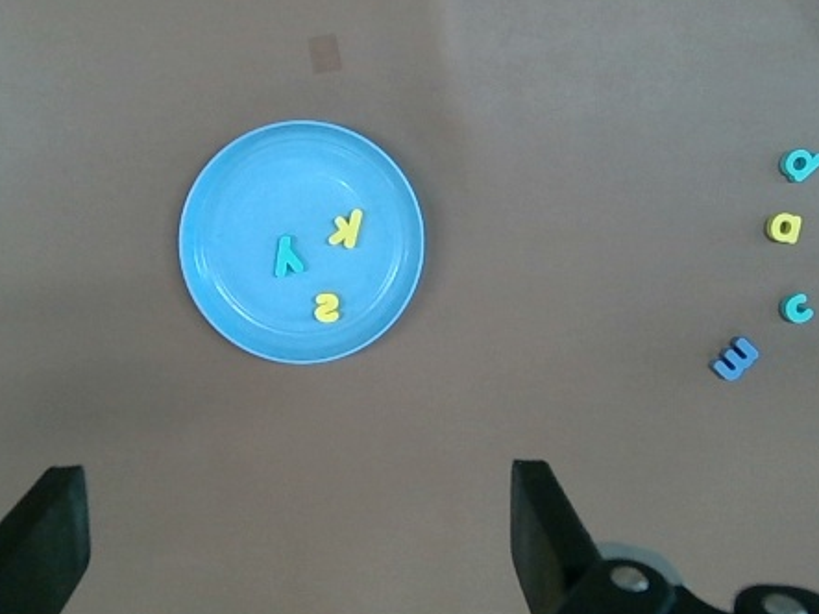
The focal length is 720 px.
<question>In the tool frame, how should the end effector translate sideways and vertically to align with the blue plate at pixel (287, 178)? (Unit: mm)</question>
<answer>left 40 mm, up 47 mm</answer>
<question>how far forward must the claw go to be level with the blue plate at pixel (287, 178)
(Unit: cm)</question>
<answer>approx. 43.6 cm</answer>
